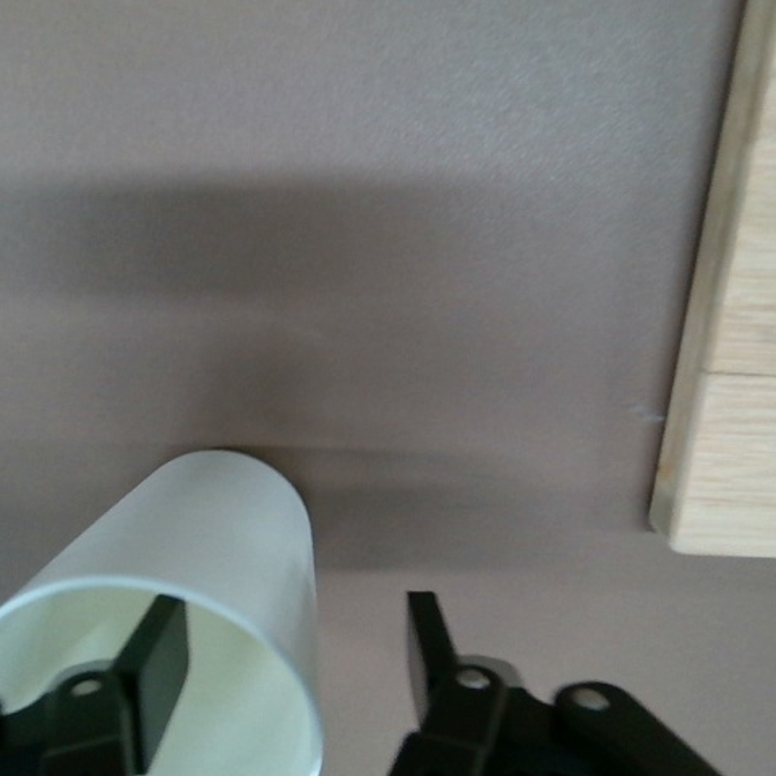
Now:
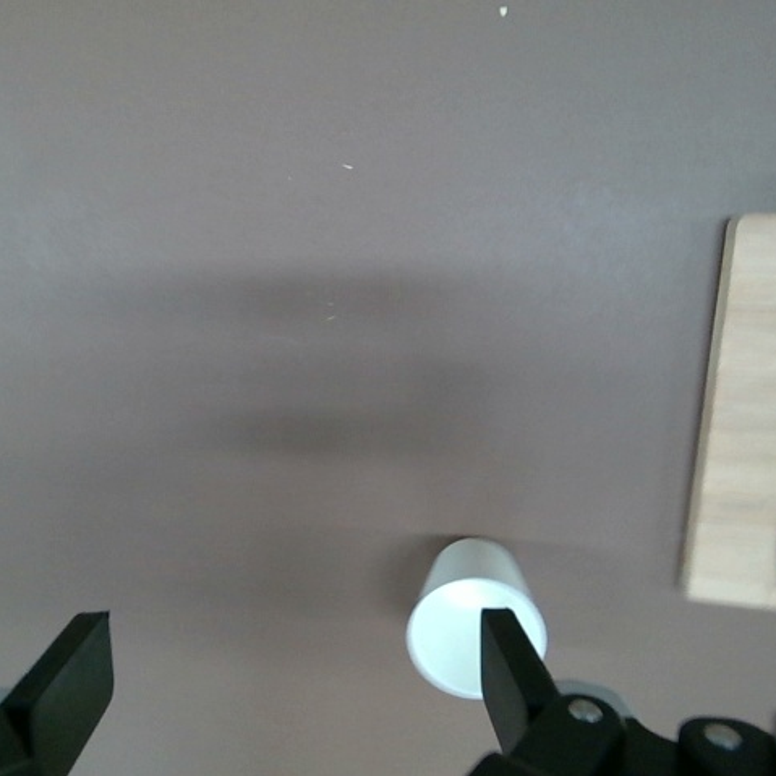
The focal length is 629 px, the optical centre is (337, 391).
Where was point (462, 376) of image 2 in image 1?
[135, 33]
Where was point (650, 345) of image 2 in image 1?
out of view
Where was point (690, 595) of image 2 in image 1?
[672, 547]
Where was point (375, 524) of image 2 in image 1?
out of view
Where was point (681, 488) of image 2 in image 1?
[662, 307]
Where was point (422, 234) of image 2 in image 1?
out of view
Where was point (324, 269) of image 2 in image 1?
out of view
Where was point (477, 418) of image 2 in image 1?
[183, 150]
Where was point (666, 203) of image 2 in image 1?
out of view
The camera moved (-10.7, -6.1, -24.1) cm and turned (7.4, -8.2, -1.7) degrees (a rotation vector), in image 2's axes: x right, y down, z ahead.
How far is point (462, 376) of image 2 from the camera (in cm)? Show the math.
In image 1: (135, 33)
Lens distortion: small
Corrected for the turn = (135, 33) rotated by (-7.4, 8.2, 1.7) degrees = (248, 139)
Parallax in y = 139 − 376 = -237 px
Pixels from centre = 139 − 391 = -252 px
Depth = (focal length × move down − pixels from centre × move ahead) ÷ parallax = (629 × (-6.1) − (-252) × (-24.1)) ÷ (-237) = (-3836.9 − 6073.2) ÷ (-237) = -9910.1 ÷ (-237) = 41.8 cm
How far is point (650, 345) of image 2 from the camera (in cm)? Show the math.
In image 1: out of view, so can't triangulate
Estimated depth ≈ 38.6 cm
